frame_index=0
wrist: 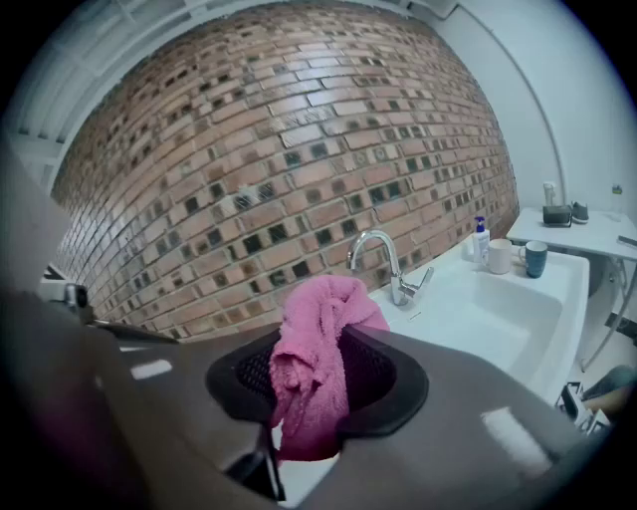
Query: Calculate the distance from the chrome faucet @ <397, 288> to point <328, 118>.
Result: 54.2cm
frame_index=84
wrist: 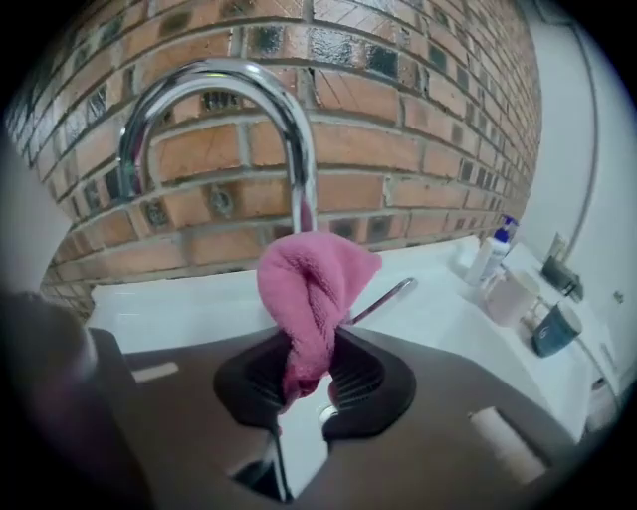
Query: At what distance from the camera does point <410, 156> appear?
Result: 17.8cm
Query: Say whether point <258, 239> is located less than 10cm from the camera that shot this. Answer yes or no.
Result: no
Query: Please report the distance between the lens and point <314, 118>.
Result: 13.1cm
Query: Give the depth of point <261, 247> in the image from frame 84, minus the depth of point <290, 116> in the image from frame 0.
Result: -13.9cm
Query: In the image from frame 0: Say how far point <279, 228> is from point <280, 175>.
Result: 14.4cm
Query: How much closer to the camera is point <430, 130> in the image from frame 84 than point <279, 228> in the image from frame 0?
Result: 24.0cm
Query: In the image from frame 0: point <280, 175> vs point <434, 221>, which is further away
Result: point <434, 221>
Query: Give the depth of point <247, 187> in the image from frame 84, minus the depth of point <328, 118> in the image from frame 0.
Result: -20.1cm
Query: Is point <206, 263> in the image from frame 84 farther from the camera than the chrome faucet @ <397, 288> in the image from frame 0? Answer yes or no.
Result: no
